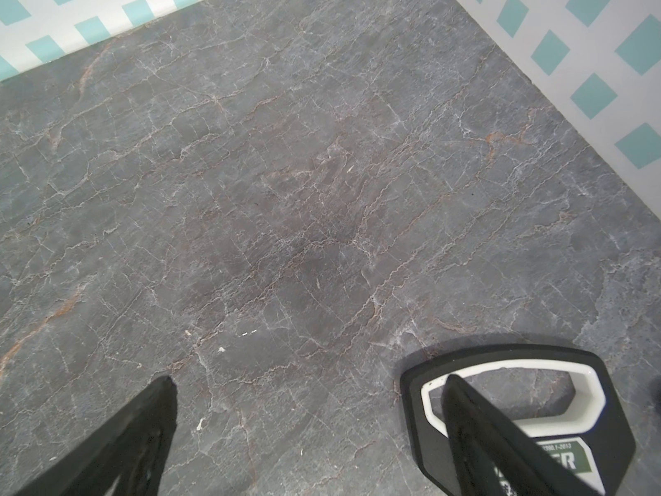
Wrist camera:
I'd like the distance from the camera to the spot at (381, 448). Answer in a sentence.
I'd estimate 191 millimeters.
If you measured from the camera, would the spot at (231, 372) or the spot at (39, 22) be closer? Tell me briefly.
The spot at (231, 372).
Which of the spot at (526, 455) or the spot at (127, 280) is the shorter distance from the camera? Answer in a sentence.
The spot at (526, 455) is nearer.
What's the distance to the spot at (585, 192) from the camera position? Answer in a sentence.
It's roughly 243 millimeters from the lens.
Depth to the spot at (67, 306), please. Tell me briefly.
213 millimeters or so.
